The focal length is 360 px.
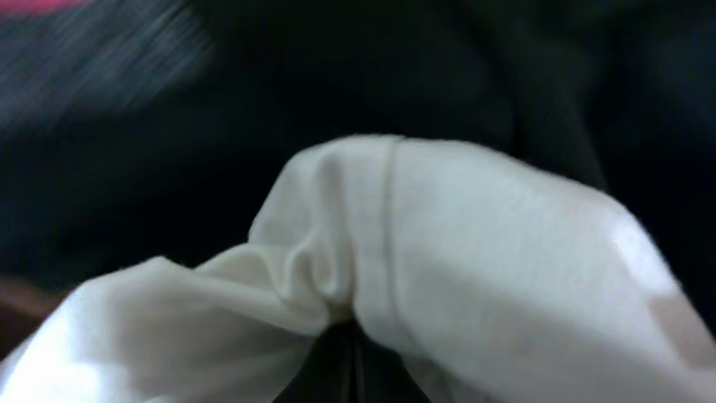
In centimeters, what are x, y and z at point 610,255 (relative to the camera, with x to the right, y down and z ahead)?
(6.6, 1.4, 9.3)

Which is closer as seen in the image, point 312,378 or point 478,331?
point 312,378

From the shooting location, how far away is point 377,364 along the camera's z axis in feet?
0.209

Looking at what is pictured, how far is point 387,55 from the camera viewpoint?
0.343 ft

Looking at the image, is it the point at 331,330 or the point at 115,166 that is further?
the point at 115,166

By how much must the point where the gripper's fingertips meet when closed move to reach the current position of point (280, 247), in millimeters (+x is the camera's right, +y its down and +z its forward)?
(-20, -22, 2)

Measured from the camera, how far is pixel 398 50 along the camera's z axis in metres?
0.105

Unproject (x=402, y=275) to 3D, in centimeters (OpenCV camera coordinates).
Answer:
(1.2, 2.0, 9.5)

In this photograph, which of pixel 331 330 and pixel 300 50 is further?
pixel 300 50

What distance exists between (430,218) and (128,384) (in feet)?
0.297

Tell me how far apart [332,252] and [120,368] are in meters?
0.063

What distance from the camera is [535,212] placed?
9.5cm

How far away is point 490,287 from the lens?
91mm

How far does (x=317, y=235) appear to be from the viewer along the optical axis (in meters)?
0.096

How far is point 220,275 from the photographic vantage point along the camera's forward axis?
0.095 meters

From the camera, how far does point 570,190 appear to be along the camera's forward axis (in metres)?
0.099

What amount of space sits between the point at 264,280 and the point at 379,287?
0.030 metres

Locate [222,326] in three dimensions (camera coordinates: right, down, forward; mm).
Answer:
(-35, 33, 95)

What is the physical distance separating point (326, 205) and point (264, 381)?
0.162 ft

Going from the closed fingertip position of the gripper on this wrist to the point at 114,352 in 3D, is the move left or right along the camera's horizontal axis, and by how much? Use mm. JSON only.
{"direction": "left", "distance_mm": 62}

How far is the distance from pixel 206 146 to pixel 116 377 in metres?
0.066

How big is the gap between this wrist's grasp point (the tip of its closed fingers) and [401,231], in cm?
2.9

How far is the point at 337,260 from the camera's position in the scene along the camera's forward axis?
3.73 inches

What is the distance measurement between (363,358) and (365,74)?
0.248 feet
